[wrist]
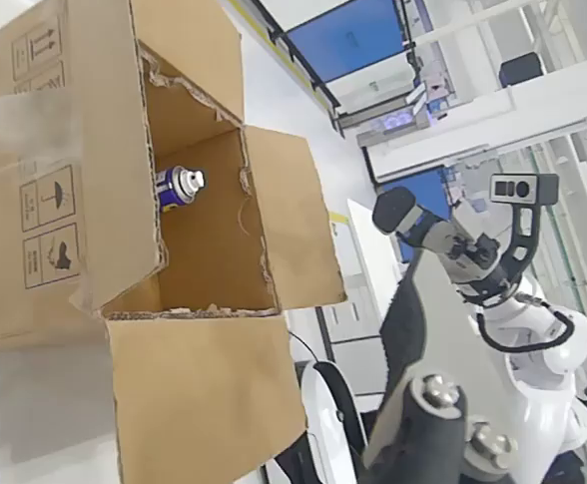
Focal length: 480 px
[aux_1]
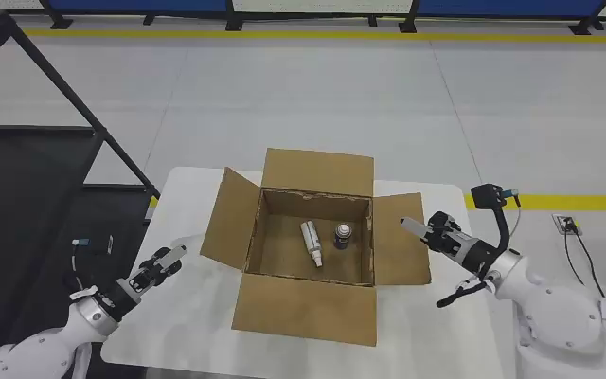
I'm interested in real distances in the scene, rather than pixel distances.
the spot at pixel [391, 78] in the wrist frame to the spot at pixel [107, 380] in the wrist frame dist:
6.2 m.
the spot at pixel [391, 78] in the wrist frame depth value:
6.2 m.
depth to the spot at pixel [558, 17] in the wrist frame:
8.3 m.
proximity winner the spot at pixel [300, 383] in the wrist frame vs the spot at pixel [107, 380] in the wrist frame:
The spot at pixel [107, 380] in the wrist frame.
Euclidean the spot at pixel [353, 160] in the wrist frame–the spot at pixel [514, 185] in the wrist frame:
6.8 m.
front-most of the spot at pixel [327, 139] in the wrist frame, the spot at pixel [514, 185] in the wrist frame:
The spot at pixel [514, 185] in the wrist frame.
